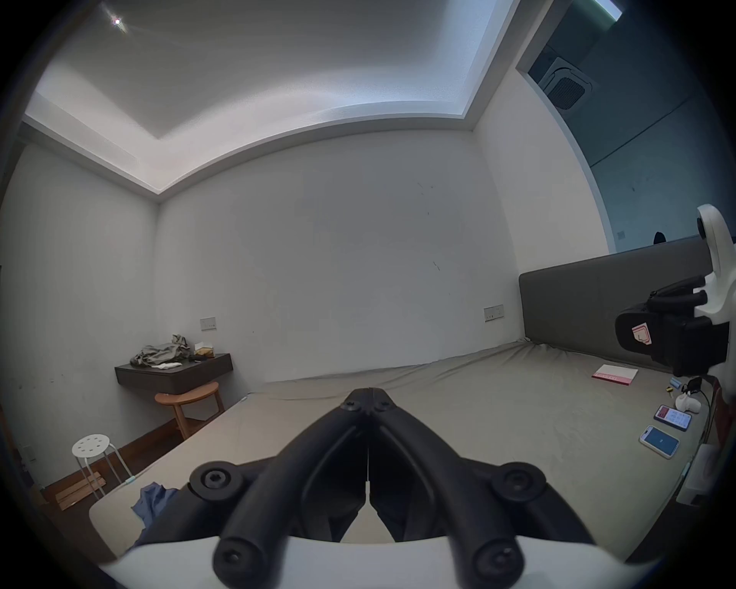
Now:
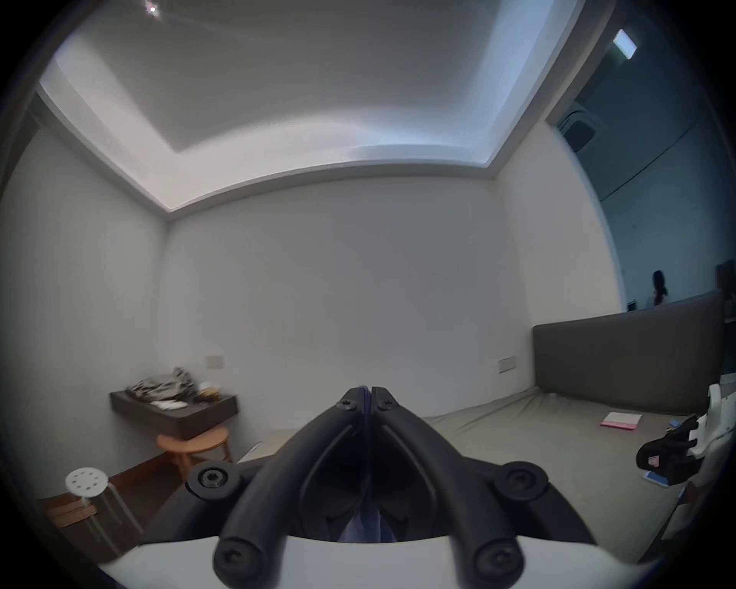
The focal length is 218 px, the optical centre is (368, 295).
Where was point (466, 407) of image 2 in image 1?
[451, 356]
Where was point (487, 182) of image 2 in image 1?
[466, 133]
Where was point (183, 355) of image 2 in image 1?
[179, 321]
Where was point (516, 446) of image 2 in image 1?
[495, 393]
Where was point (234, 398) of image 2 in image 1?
[227, 356]
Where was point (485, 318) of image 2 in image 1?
[467, 264]
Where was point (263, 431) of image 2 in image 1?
[256, 384]
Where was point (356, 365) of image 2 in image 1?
[336, 314]
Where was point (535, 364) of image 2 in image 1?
[523, 314]
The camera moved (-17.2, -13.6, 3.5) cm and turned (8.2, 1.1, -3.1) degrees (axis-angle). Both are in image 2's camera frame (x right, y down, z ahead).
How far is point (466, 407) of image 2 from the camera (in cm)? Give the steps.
Match in image 1: (451, 356)
Lens distortion: too large to triangulate
Depth: about 131.5 cm
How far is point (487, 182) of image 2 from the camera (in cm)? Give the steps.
Match in image 1: (466, 133)
Lens distortion: too large to triangulate
Depth: about 166.0 cm
